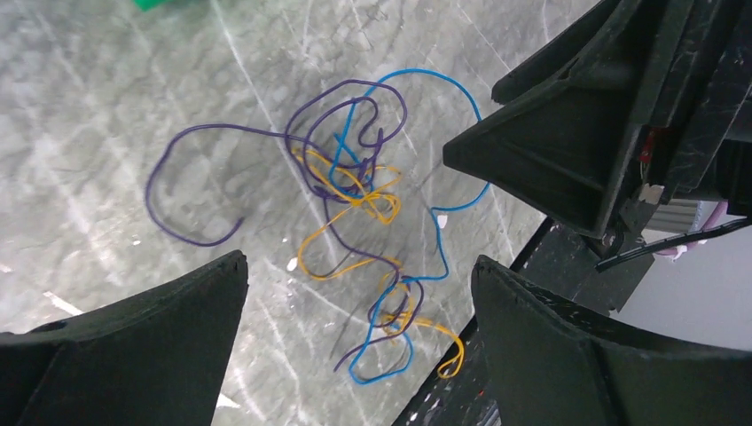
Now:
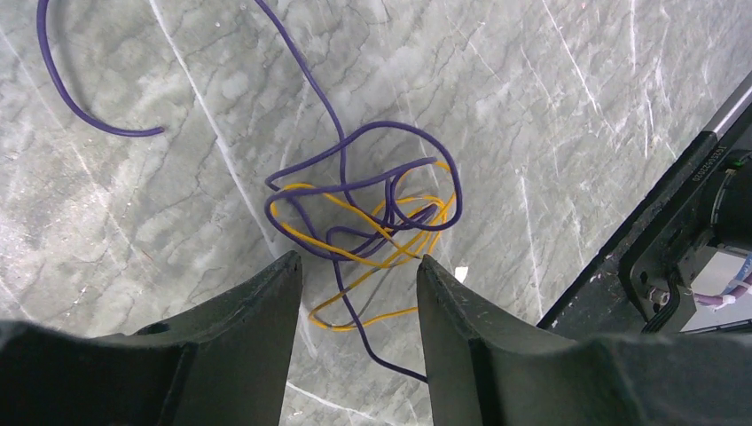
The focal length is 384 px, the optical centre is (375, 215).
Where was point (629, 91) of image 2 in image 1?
hidden
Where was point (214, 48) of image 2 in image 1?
[267, 72]
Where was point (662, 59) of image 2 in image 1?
hidden
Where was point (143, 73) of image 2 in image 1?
[229, 89]
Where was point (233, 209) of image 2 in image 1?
[282, 171]
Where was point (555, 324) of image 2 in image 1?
[526, 265]
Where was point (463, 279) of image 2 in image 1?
[444, 224]
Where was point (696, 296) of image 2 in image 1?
[652, 247]
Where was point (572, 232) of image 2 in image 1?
hidden
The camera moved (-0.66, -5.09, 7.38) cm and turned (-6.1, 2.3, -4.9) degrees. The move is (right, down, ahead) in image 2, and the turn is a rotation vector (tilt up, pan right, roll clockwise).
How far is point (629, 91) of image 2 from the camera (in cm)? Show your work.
In image 1: hidden, so can't triangulate
Estimated depth ≈ 21.4 cm
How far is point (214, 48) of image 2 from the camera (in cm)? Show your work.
In image 1: (267, 72)
Lens distortion: small
With the camera's turn undone = (267, 72) rotated by (6.1, -2.3, 4.9) degrees = (260, 11)
Parallax in x = 260 − 214 = 46 px
Pixels from centre = 260 − 375 = -115 px
Depth = (focal length × move right − pixels from centre × move ahead) / parallax = (384 × (-0.66) − (-115) × 7.38) / 46 = (-253.44 − (-848.7)) / 46 = 595.26 / 46 = 12.9 cm
